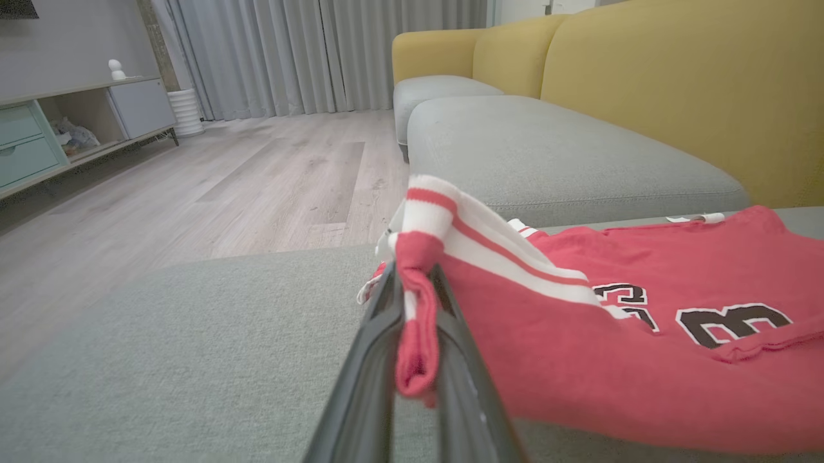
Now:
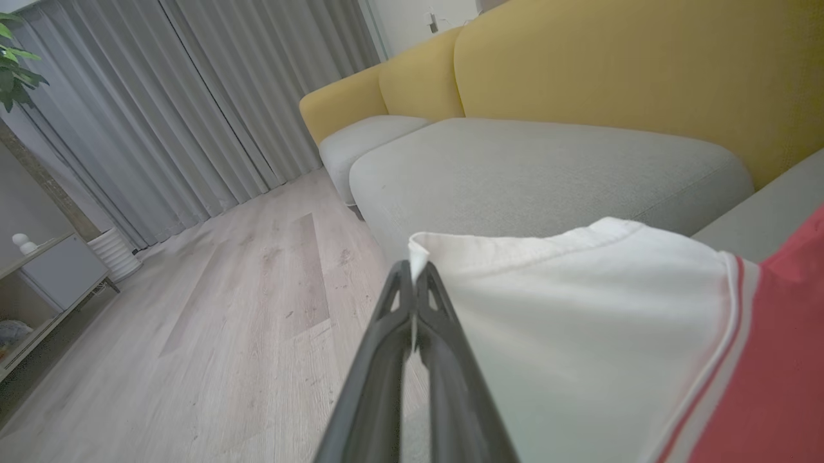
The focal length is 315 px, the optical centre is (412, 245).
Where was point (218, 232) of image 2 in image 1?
[278, 129]
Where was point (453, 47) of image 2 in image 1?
[554, 32]
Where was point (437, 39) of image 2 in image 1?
[543, 20]
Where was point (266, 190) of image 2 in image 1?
[333, 111]
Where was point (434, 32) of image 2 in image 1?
[546, 14]
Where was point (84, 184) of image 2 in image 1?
[181, 42]
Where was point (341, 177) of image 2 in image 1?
[403, 115]
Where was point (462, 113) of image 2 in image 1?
[538, 95]
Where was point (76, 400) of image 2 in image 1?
[118, 209]
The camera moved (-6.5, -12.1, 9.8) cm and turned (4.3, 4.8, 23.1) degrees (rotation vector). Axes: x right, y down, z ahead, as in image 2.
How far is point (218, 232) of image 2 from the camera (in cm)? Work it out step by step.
Match in image 1: (278, 129)
Lens distortion: small
Without the rotation = (278, 129) rotated by (-4.3, -4.8, -23.1) degrees = (217, 218)
Disparity in y = 218 - 232 = -14 px
Pixels from centre = 218 - 245 = -27 px
Depth = (focal length × move down - pixels from centre × move ahead) / disparity = (315 × (-12.1) - (-27) × 9.8) / (-14) = (-3811.5 - (-264.6)) / (-14) = -3546.9 / (-14) = 253.3 cm
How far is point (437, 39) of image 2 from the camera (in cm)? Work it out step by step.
Match in image 1: (543, 20)
Lens distortion: small
Without the rotation = (543, 20) rotated by (-4.3, -4.8, -23.1) degrees = (422, 32)
Disparity in x = 422 - 437 = -15 px
Pixels from centre = 422 - 412 = 10 px
Depth = (focal length × move right - pixels from centre × move ahead) / disparity = (315 × (-6.5) - 10 × 9.8) / (-15) = (-2047.5 - 98) / (-15) = -2145.5 / (-15) = 143.0 cm
